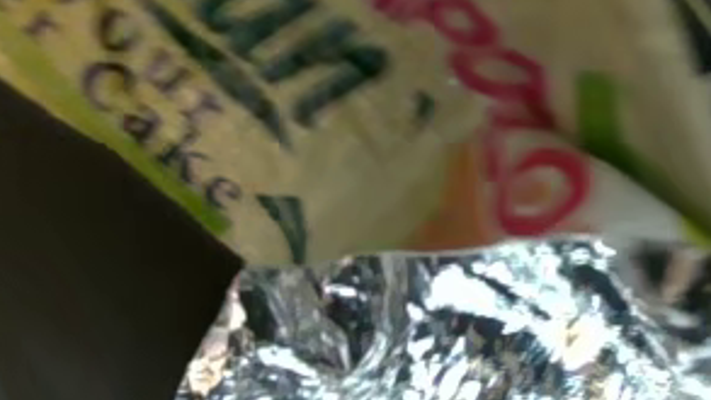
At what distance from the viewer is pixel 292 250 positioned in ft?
0.25

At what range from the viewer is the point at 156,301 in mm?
83

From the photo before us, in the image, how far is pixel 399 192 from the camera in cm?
7.3

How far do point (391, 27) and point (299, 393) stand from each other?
37 millimetres

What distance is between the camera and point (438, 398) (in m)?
0.08

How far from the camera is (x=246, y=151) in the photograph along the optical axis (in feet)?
0.24

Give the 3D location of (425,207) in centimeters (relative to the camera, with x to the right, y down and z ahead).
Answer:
(0.7, 0.1, 7.3)

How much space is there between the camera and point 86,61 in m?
0.07

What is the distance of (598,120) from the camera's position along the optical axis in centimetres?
7.2

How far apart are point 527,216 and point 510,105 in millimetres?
11

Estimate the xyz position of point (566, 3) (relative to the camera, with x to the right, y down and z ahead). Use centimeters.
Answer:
(1.9, -1.7, 6.9)

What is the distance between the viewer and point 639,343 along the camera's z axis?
0.264 feet

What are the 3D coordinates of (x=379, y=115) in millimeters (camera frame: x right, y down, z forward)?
(2, -7, 71)

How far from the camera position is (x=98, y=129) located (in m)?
0.07

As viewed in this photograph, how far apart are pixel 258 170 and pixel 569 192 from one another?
2.9cm

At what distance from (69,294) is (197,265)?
13mm

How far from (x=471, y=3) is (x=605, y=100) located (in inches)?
0.60
